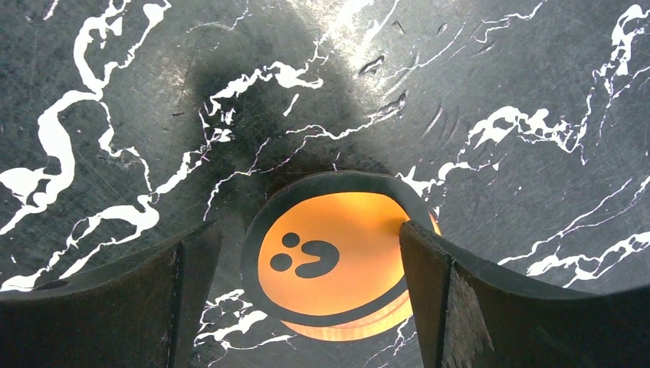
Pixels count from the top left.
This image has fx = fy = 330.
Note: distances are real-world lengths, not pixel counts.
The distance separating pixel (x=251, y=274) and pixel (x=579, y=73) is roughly 18.7 centimetres.
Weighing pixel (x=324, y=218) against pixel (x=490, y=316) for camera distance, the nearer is pixel (x=490, y=316).
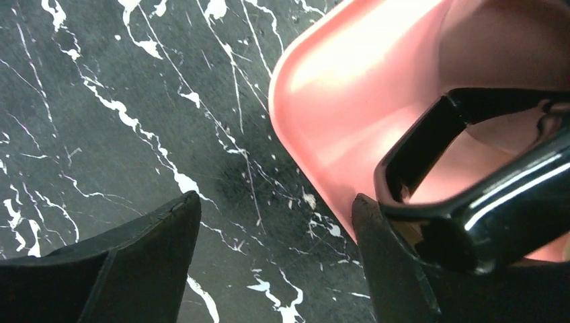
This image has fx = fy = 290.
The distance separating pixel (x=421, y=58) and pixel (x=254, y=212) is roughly 11.5 centimetres.
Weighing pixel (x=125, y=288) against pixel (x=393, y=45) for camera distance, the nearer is pixel (x=125, y=288).
